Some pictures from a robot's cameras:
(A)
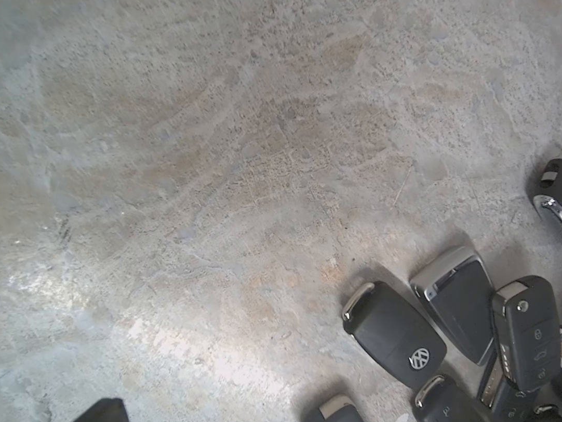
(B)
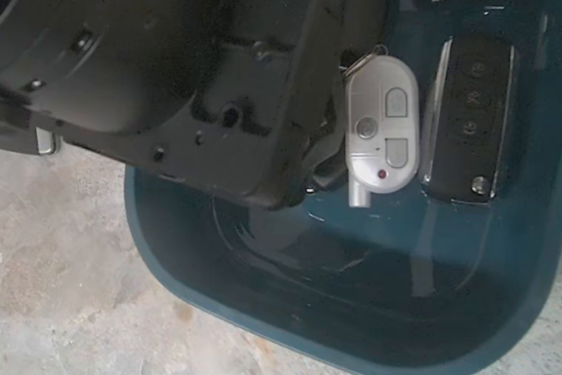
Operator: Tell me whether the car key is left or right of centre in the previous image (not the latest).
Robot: right
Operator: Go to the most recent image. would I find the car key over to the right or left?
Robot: right
